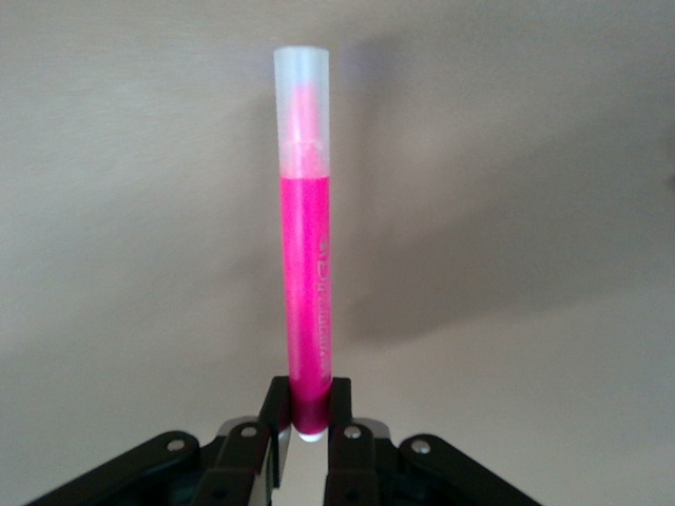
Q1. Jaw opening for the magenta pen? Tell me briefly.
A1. roughly 1.5 centimeters

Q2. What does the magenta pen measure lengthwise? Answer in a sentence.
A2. It measures roughly 13.1 centimeters.

